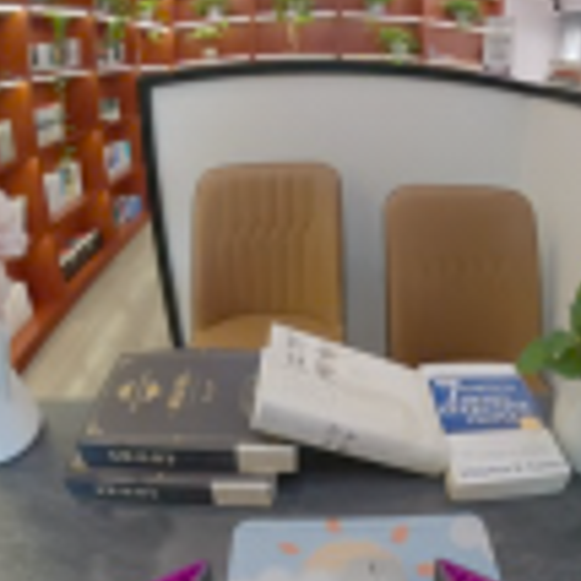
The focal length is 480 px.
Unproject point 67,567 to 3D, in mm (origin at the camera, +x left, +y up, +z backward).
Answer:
(230, -262, -377)

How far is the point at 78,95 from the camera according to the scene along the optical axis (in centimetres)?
272.7

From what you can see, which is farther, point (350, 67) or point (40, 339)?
point (40, 339)

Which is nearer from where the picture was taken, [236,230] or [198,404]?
[198,404]

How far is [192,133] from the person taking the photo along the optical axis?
1.347 metres

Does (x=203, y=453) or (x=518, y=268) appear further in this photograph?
(x=518, y=268)

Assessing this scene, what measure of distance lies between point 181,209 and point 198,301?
0.329m

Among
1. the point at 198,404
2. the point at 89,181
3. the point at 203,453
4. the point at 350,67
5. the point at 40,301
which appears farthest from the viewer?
the point at 89,181

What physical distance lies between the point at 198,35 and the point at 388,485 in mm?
4614

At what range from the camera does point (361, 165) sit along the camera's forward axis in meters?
1.360

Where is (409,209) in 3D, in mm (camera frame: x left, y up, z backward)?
(-260, 188, -1026)

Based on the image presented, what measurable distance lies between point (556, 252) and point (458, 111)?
493 millimetres

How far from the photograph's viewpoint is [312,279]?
4.398 feet

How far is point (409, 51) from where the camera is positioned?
3986 mm

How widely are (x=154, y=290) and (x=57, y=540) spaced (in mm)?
2480

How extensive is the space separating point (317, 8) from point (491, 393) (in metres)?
4.361

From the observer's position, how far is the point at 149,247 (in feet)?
11.459

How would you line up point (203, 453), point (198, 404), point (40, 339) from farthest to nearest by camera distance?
1. point (40, 339)
2. point (198, 404)
3. point (203, 453)

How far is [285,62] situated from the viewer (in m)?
1.250

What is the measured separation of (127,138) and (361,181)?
303.7 cm

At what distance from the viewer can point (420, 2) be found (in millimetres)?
3746

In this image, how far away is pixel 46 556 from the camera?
387mm

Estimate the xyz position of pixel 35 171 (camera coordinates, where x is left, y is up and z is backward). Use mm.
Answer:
(1322, 685, -2175)
